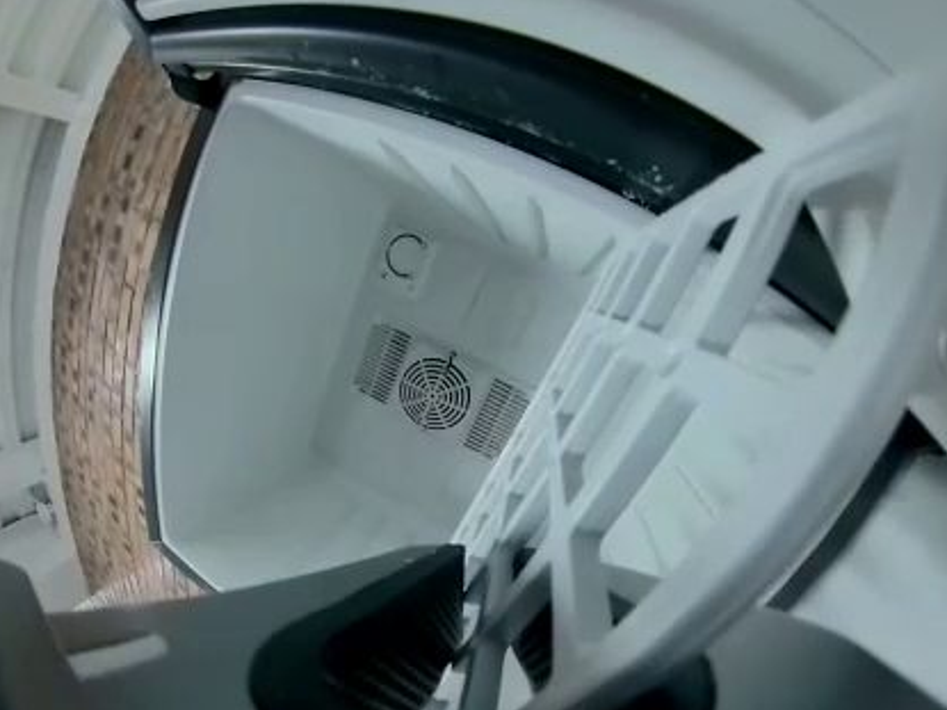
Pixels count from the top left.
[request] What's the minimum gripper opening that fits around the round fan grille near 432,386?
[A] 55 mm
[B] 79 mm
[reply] B
